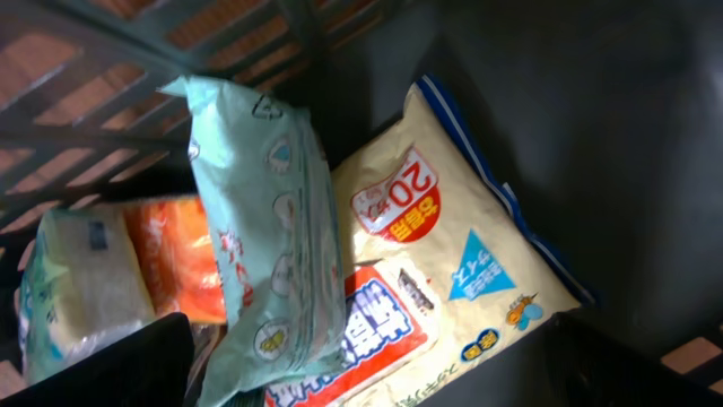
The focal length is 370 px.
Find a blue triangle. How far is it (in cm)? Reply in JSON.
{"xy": [480, 277], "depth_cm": 16.0}
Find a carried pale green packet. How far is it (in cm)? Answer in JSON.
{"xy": [260, 167], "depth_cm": 11.2}
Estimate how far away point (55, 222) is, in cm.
12.8
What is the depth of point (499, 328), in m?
0.17
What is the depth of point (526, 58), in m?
0.18
